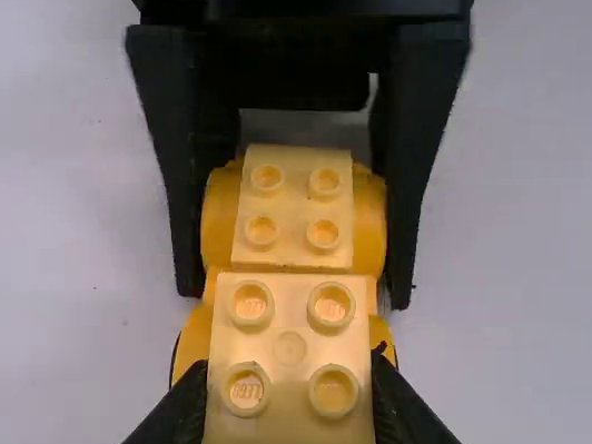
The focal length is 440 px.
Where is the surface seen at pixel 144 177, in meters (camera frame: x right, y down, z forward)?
(-0.061, -0.018, 0.173)

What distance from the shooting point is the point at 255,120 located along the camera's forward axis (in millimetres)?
187

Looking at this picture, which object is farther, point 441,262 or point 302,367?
point 441,262

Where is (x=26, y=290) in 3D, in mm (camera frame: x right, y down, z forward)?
(-95, 24, 150)

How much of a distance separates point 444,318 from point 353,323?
7.1cm

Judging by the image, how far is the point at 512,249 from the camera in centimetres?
16.1

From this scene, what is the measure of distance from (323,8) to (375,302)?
77mm

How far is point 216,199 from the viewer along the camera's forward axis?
0.126m

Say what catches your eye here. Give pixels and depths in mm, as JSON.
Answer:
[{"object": "pale yellow studded block", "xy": [289, 431], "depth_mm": 81}]

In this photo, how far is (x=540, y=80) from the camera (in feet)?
0.666

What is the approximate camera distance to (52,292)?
150mm

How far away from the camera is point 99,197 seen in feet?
0.551

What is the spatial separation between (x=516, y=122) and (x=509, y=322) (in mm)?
91

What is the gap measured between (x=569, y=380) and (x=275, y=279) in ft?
0.359

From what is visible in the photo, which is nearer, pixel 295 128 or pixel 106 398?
pixel 106 398

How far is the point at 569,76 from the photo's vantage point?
205mm

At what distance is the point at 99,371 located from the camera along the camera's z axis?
0.453 feet

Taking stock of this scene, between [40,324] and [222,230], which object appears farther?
[40,324]
